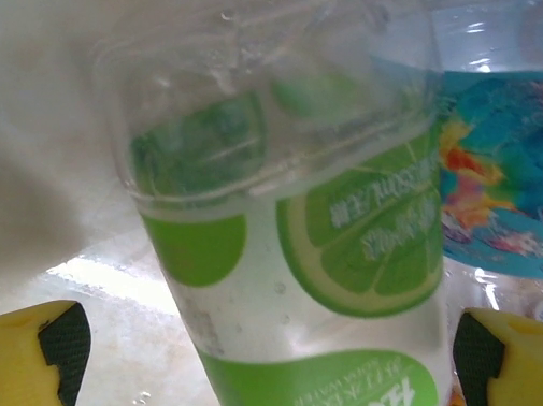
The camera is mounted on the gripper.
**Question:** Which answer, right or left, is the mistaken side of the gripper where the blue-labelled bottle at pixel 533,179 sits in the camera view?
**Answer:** left

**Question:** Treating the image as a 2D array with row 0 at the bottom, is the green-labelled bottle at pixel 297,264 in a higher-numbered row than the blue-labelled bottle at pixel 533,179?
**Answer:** no

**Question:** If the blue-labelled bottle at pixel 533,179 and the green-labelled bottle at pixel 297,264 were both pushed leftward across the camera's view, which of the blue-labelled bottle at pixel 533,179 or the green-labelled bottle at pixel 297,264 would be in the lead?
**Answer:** the green-labelled bottle

